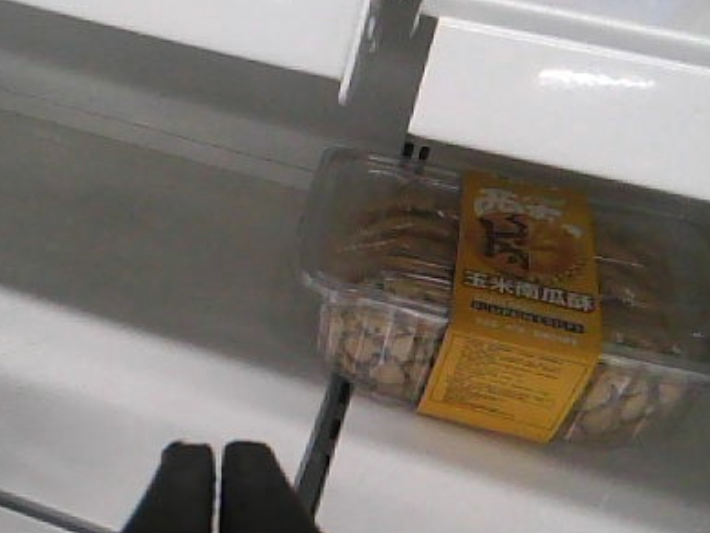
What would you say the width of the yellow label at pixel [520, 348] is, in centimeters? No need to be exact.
7 cm wide.
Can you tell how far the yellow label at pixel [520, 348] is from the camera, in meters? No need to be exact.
Close to 0.46 m.
